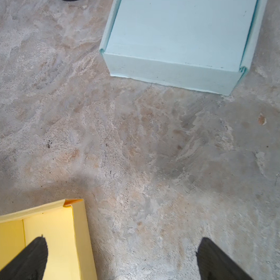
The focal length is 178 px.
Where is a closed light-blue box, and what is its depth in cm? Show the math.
Position in the image: (183, 25)
Edge pixels: (110, 11), (258, 37)
Apparent span = √((258 − 110)² + (37 − 11)²) = 150 px
Actual span ≈ 15.8 cm
Distance from the camera = focal length × actual span / apparent span = 178 × 15.8 / 150 = 18.7 cm
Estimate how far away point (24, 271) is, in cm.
7.2
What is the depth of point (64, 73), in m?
0.273
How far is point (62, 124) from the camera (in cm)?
25.8
